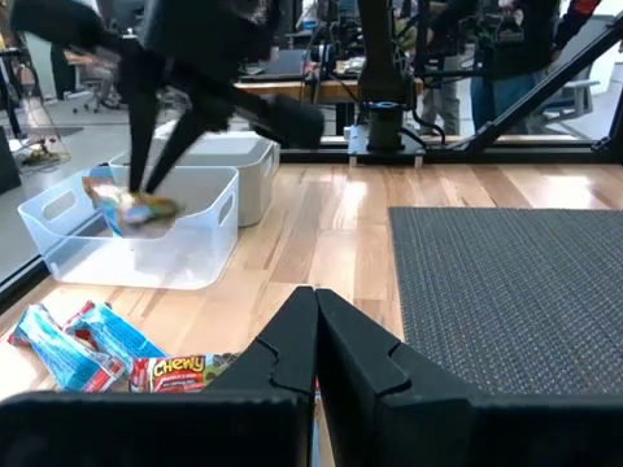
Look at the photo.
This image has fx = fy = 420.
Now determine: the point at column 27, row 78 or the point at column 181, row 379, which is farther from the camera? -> The point at column 27, row 78
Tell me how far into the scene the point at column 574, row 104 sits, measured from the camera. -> Approximately 3476 mm
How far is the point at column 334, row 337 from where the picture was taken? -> Approximately 80 mm
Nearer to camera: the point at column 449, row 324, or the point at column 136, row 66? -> The point at column 136, row 66
